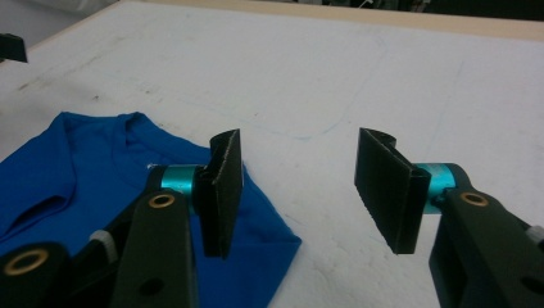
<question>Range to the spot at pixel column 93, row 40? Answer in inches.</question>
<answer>Its depth is about 19.4 inches.</answer>
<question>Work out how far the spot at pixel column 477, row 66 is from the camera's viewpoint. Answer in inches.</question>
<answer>Roughly 9.9 inches.</answer>
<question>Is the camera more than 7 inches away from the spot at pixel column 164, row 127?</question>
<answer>Yes.</answer>
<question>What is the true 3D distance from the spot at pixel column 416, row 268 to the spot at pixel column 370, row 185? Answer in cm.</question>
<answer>It's about 8.9 centimeters.</answer>
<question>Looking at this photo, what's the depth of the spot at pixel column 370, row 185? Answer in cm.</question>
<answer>Maybe 9.7 centimeters.</answer>
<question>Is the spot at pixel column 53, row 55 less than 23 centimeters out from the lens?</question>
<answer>No.</answer>
